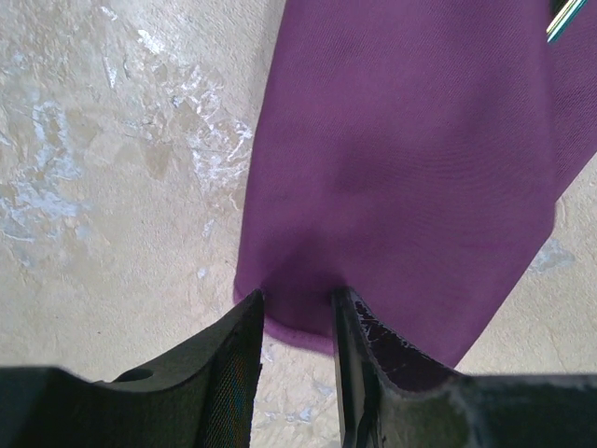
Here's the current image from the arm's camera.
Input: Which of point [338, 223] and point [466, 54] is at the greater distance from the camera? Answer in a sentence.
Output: Point [338, 223] is the farther one.
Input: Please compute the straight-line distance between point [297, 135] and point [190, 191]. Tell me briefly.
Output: Looks like 2.0 in.
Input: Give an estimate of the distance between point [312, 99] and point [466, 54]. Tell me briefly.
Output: Around 1.9 in, point to point.
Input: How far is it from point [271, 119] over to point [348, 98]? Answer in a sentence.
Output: I get 1.1 in.
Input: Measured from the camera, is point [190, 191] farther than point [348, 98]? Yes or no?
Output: Yes
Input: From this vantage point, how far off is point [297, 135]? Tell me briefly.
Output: 5.4 in from the camera.
